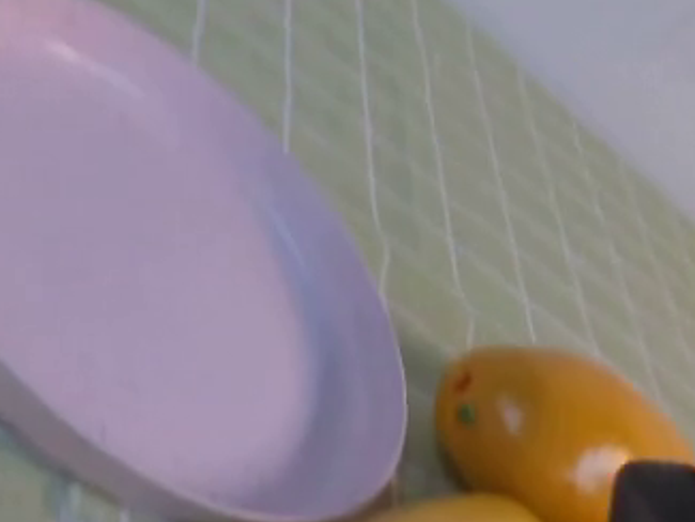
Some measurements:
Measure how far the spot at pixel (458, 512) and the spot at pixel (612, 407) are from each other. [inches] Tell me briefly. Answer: roughly 3.1 inches
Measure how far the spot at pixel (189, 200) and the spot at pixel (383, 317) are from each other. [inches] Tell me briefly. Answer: roughly 2.8 inches
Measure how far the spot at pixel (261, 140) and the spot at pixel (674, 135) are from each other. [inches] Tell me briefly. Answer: roughly 19.1 inches
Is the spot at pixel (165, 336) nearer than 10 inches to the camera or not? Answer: no
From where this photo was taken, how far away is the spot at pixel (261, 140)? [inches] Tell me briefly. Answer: Close to 17.0 inches.
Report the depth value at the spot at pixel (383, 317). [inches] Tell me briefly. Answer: About 16.0 inches.
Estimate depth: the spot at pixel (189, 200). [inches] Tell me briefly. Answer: Close to 15.8 inches.
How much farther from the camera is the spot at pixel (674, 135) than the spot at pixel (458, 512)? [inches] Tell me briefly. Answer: Roughly 20.3 inches.
